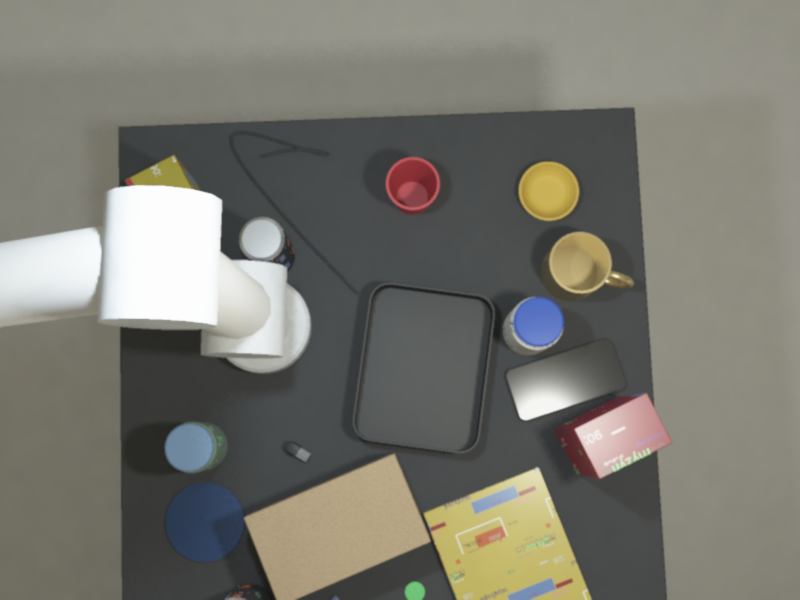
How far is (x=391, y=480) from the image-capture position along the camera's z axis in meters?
1.265

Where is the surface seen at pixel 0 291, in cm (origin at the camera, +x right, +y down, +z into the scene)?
(-32.1, -0.7, 86.7)

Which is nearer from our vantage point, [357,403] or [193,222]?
[193,222]

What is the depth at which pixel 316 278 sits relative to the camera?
54.62 inches

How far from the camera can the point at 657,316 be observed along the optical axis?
227.9 cm

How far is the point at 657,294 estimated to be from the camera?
2.284 m

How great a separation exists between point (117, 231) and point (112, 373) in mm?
1520

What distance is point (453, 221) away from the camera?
1.396 metres

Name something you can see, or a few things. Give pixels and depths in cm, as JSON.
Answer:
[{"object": "phone", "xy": [565, 379], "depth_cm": 136.3}, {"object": "cup", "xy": [412, 185], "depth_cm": 139.8}]

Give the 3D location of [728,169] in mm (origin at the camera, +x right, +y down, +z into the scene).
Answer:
(706, -280, 2316)

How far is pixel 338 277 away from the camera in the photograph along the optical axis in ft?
4.552

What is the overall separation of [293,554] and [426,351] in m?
0.303

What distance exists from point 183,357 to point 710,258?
132.1 cm

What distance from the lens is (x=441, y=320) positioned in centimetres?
137.8

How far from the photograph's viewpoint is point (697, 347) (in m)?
2.271

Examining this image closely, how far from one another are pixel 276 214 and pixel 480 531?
47.9cm

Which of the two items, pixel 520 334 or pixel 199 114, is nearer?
pixel 520 334

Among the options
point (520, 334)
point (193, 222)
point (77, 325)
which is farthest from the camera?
point (77, 325)
